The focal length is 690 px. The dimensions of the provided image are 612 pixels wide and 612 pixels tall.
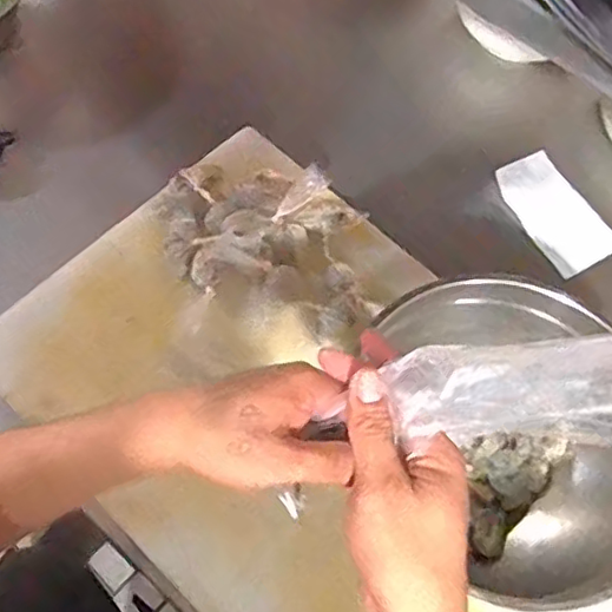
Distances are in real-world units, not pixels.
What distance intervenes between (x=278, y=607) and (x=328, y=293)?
0.298m

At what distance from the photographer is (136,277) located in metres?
0.692

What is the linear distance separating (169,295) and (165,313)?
19 mm

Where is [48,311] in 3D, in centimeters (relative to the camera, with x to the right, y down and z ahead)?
(-25.8, 0.6, 67.2)

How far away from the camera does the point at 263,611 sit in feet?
1.853

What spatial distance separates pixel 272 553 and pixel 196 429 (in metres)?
0.281

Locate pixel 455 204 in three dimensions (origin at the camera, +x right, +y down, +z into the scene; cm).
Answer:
(17.5, -12.0, 83.7)

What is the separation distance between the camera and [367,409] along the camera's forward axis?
367 millimetres

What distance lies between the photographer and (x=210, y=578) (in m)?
0.585

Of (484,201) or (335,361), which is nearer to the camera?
(335,361)

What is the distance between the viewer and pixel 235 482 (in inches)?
14.49

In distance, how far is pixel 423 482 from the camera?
35.2 centimetres

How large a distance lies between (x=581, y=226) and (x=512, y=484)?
335mm

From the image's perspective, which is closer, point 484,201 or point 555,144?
point 484,201

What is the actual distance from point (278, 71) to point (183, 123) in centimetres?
15.9

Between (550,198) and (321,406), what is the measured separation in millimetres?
544

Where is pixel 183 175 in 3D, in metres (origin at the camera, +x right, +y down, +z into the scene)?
(-0.134, -0.141, 0.738)

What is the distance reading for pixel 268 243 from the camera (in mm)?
702

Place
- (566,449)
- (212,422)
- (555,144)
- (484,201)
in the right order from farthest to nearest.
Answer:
(555,144), (484,201), (566,449), (212,422)

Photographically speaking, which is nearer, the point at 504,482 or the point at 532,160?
the point at 504,482

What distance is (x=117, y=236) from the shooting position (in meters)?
0.714

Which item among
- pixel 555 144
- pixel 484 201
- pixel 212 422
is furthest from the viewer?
pixel 555 144

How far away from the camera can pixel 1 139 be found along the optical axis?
78.2cm
